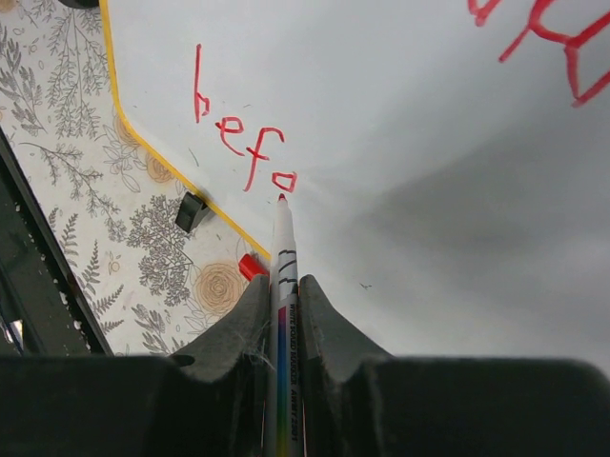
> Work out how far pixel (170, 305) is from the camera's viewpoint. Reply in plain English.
It's about 31.4 cm away.
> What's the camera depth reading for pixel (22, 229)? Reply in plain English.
That's 33.9 cm.
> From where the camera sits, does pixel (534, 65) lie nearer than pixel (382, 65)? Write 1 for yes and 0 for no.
1
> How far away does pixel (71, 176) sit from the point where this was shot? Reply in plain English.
Looks like 33.1 cm.
